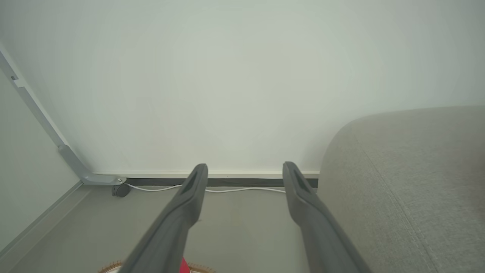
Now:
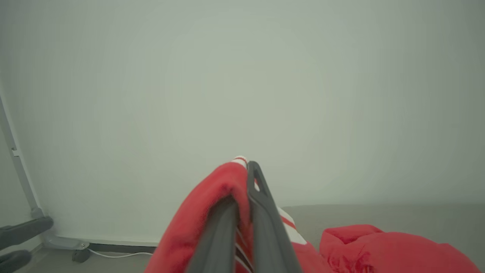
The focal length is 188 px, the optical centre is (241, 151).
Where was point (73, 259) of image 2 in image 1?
[113, 194]
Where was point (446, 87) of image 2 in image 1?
out of view
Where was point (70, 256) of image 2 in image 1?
[110, 191]
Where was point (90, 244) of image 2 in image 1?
[127, 179]
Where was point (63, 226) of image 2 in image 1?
[97, 163]
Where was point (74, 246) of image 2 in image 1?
[111, 182]
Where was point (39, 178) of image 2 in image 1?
[55, 111]
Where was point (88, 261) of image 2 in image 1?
[129, 195]
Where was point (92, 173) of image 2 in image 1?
[106, 98]
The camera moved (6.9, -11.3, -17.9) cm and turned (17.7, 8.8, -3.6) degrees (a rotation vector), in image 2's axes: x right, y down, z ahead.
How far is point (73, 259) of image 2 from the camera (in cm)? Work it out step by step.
In image 1: (113, 194)
Lens distortion: too large to triangulate
Depth ≈ 78.0 cm
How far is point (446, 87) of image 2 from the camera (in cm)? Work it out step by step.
In image 1: out of view, so can't triangulate
Depth ≈ 57.2 cm
